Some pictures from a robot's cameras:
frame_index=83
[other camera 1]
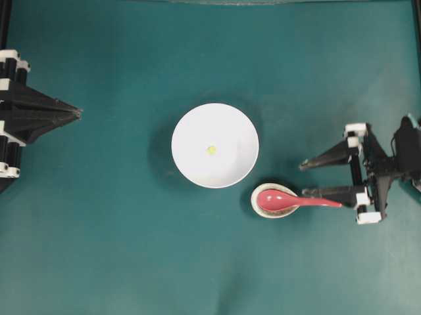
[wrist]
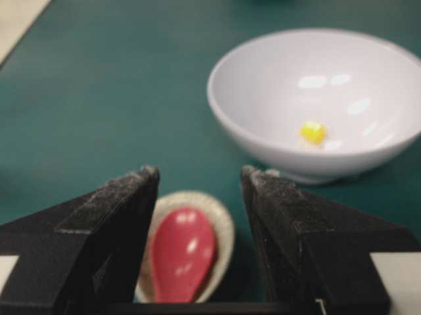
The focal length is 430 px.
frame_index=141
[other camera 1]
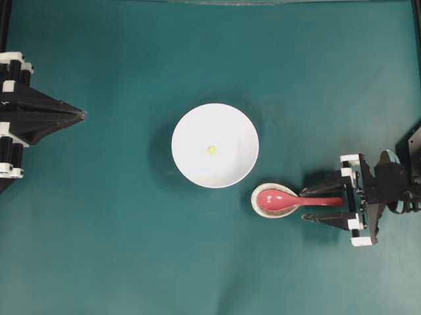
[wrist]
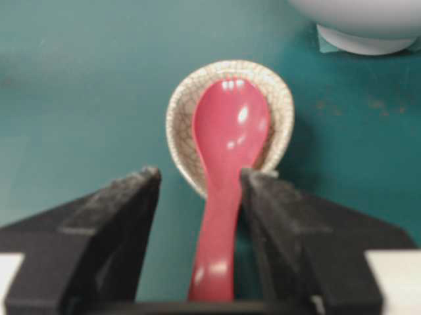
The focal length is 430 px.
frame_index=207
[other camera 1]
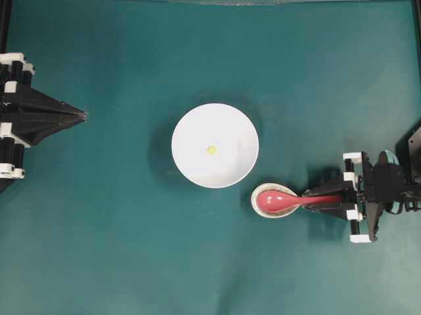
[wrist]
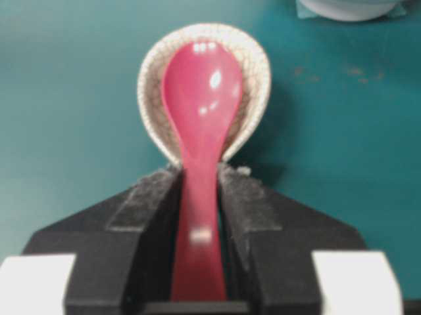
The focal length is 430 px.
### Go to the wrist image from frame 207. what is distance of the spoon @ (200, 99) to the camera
19.5 cm

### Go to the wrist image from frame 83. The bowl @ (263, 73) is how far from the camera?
35.9 cm

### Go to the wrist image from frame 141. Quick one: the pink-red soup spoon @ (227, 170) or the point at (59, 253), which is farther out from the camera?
the pink-red soup spoon @ (227, 170)

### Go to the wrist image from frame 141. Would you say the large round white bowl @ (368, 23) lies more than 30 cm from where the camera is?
no

